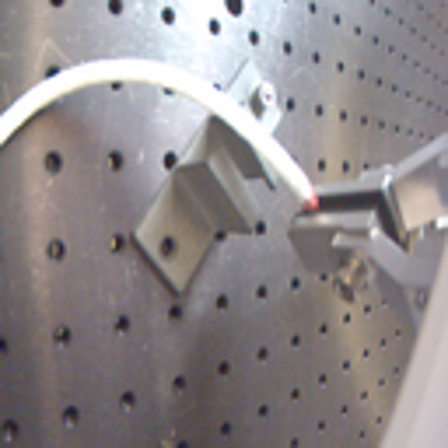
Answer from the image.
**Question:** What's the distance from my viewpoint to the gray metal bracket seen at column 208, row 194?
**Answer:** 14.5 centimetres.

